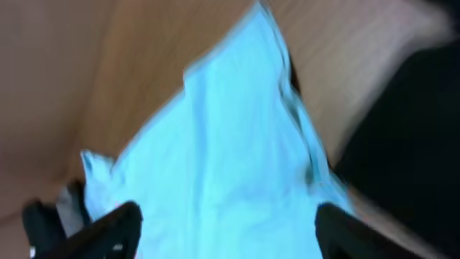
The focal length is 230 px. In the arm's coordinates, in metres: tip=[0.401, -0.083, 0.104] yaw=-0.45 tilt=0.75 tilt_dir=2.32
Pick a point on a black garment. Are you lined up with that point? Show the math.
Black garment: pixel (398, 162)
Where the gripper would land if it went straight down: (325, 154)
Offset right in the picture ≈ 0.046 m
Offset up in the picture ≈ 0.004 m
Picture right, in the arm's axes = (cos(yaw), sin(yaw)) = (cos(-0.45), sin(-0.45)) = (0.900, -0.435)
Picture up, in the arm's axes = (-sin(yaw), cos(yaw)) = (0.435, 0.900)
Move = offset right × picture right + offset up × picture up = 0.046 × (0.900, -0.435) + 0.004 × (0.435, 0.900) = (0.043, -0.016) m
Target = tip + move = (0.401, -0.083) + (0.043, -0.016) = (0.444, -0.099) m
Distance to move = √(0.043² + (-0.016)²) = 0.046 m
Lined up (within 0.02 m)? 0.046 ≥ 0.02, so no
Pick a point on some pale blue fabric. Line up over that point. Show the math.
Pale blue fabric: pixel (213, 168)
Where the gripper would land if it went straight down: (325, 154)
Offset right in the picture ≈ -0.124 m
Offset up in the picture ≈ -0.042 m
Picture right, in the arm's axes = (cos(yaw), sin(yaw)) = (cos(-0.45), sin(-0.45)) = (0.900, -0.435)
Picture up, in the arm's axes = (-sin(yaw), cos(yaw)) = (0.435, 0.900)
Move = offset right × picture right + offset up × picture up = -0.124 × (0.900, -0.435) + (-0.042) × (0.435, 0.900) = (-0.130, 0.016) m
Target = tip + move = (0.401, -0.083) + (-0.130, 0.016) = (0.271, -0.067) m
Distance to move = √((-0.130)² + 0.016²) = 0.131 m
Already lined up (within 0.02 m)? 0.131 ≥ 0.02, so no
